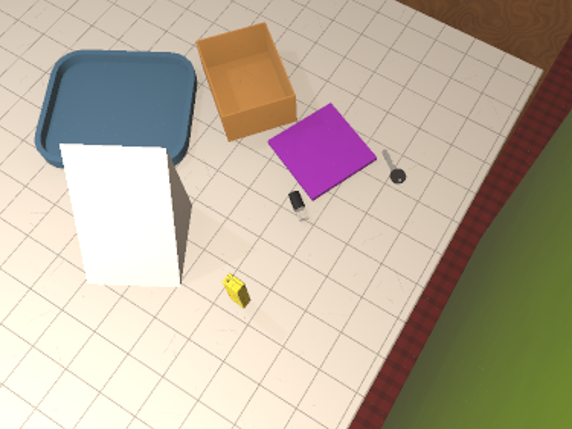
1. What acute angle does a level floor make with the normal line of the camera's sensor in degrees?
67 deg.
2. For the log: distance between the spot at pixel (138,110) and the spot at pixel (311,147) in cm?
23.4cm.
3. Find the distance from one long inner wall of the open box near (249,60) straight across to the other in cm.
8.9cm.
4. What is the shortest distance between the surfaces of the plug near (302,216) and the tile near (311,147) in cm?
0.8cm.
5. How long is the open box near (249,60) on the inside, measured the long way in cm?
11.6cm.
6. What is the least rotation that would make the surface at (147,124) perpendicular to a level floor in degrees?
90 deg.
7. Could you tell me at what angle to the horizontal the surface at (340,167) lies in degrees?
1 deg.
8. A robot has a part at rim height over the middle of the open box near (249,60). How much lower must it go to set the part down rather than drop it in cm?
5.7cm.
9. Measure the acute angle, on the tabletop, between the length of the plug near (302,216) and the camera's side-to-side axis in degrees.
70 deg.
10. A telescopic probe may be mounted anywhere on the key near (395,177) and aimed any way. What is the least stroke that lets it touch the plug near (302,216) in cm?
11.4cm.
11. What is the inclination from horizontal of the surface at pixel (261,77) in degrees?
0 deg.
